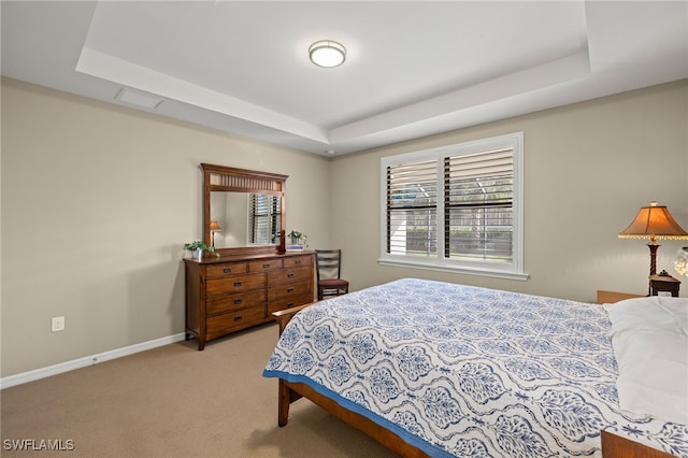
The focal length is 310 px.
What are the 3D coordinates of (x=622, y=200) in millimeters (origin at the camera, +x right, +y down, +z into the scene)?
(2510, -256, 2756)

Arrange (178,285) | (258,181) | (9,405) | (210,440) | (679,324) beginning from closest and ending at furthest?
(679,324) < (210,440) < (9,405) < (178,285) < (258,181)

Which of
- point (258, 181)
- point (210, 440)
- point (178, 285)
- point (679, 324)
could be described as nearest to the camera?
point (679, 324)

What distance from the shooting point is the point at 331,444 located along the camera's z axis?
1.82 metres

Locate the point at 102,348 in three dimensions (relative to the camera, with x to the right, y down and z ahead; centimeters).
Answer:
(-232, 115, 294)

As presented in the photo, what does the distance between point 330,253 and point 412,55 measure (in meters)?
3.16

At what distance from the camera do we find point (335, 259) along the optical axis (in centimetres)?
499

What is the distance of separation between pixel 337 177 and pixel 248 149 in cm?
158

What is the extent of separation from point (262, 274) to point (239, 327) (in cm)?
65

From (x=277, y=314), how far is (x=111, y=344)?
214 centimetres

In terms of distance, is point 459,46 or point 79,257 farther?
point 79,257

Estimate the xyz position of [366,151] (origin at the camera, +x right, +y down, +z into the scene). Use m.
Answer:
(0.34, -1.21, 4.75)

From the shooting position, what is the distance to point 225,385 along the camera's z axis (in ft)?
8.20

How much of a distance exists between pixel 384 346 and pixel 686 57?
9.70ft

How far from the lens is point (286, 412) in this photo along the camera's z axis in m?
1.99

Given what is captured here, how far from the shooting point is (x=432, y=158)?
407cm

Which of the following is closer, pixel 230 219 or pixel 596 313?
pixel 596 313

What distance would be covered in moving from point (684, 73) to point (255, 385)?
423cm

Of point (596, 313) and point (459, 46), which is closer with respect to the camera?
point (596, 313)

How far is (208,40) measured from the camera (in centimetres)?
230

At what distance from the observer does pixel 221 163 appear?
384cm

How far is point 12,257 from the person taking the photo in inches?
97.8

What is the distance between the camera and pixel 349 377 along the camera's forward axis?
1.61 meters
